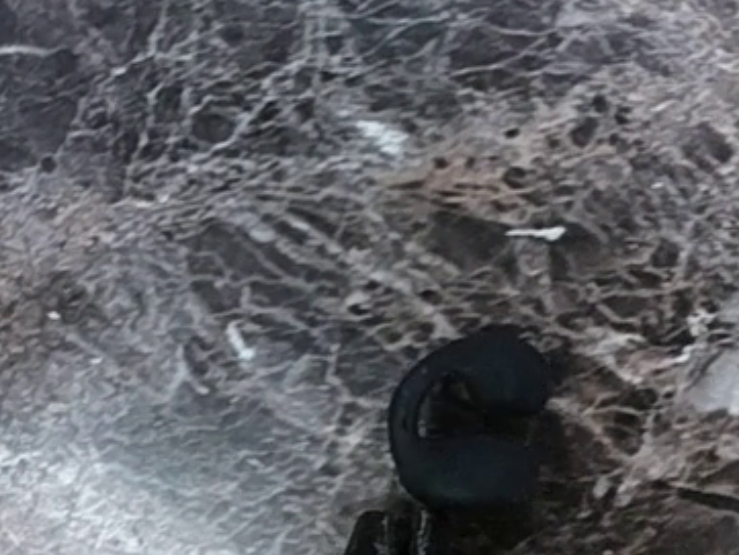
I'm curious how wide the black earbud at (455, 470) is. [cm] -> 2.1
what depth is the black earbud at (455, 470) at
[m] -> 0.095
